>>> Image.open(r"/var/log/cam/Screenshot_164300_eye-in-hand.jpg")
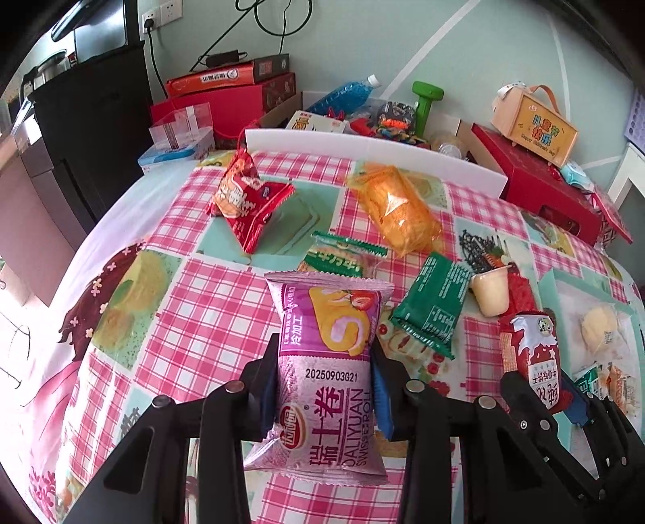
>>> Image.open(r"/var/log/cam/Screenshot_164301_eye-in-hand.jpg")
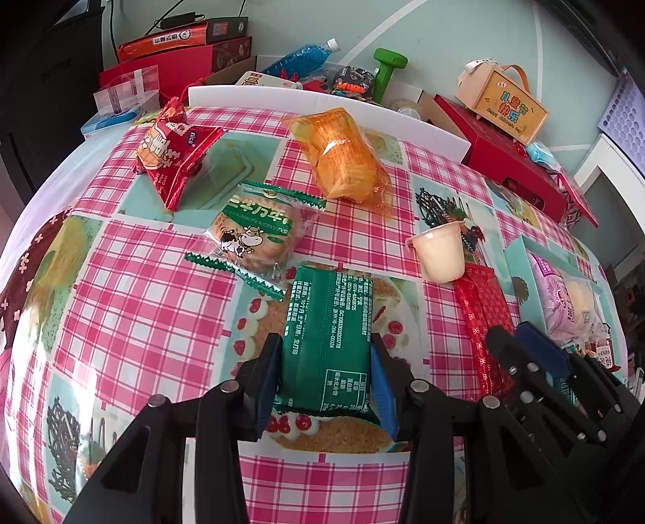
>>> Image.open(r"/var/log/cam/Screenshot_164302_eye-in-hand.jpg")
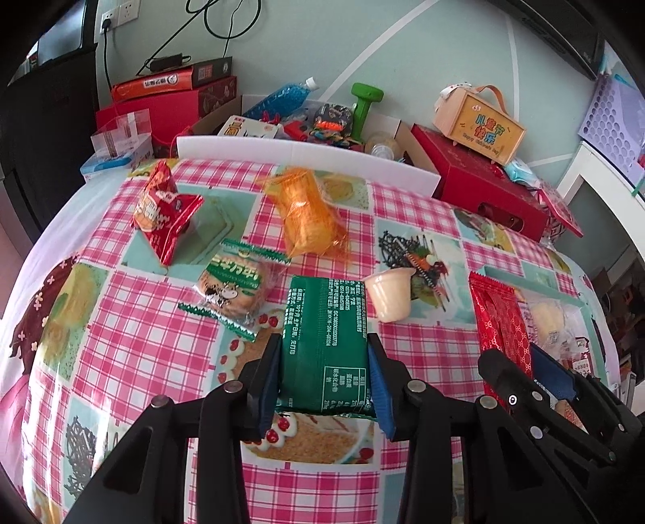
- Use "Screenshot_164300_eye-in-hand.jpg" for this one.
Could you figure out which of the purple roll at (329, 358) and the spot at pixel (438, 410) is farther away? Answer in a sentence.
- When the purple roll at (329, 358) and the spot at pixel (438, 410) are compared by camera distance, the farther is the purple roll at (329, 358).
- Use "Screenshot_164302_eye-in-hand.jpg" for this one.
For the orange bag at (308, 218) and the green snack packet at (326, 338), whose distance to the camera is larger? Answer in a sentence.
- Between the orange bag at (308, 218) and the green snack packet at (326, 338), the one lying at greater depth is the orange bag.
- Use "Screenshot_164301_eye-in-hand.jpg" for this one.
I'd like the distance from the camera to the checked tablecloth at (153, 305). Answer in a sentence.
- Measured from the camera, the checked tablecloth at (153, 305) is 12.2 centimeters away.
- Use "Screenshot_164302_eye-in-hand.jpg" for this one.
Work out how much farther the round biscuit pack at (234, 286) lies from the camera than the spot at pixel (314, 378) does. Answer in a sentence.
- With the spot at pixel (314, 378) set to zero depth, the round biscuit pack at (234, 286) sits at 7.4 centimeters.
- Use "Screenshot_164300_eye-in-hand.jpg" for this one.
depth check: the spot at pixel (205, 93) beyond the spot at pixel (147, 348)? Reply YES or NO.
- YES
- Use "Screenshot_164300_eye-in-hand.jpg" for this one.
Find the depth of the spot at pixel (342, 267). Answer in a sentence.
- Along the camera's viewing axis, the spot at pixel (342, 267) is 18.2 centimeters out.
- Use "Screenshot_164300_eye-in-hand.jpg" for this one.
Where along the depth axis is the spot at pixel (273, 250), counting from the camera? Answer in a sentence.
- The estimated depth of the spot at pixel (273, 250) from the camera is 21.6 centimeters.
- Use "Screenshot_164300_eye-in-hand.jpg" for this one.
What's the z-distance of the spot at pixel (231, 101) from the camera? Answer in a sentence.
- The range from the camera to the spot at pixel (231, 101) is 37.2 centimeters.
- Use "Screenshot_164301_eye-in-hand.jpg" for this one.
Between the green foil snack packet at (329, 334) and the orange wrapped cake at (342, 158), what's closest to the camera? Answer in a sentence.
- Between the green foil snack packet at (329, 334) and the orange wrapped cake at (342, 158), the one that comes first in depth is the green foil snack packet.
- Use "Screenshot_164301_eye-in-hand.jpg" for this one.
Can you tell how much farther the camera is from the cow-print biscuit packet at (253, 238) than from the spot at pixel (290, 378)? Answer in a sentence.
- The depth of the cow-print biscuit packet at (253, 238) exceeds that of the spot at pixel (290, 378) by 3.9 centimeters.
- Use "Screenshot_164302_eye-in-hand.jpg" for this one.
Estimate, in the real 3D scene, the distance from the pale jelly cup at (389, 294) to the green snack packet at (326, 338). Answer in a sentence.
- As the crow flies, the pale jelly cup at (389, 294) to the green snack packet at (326, 338) is 9.2 centimeters.
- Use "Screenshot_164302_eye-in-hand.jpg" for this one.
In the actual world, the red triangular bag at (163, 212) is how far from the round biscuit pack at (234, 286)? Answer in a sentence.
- distance from the red triangular bag at (163, 212) to the round biscuit pack at (234, 286) is roughly 9.1 centimeters
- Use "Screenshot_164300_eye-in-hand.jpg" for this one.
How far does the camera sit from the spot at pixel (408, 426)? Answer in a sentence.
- The image puts the spot at pixel (408, 426) at a depth of 6.3 centimeters.
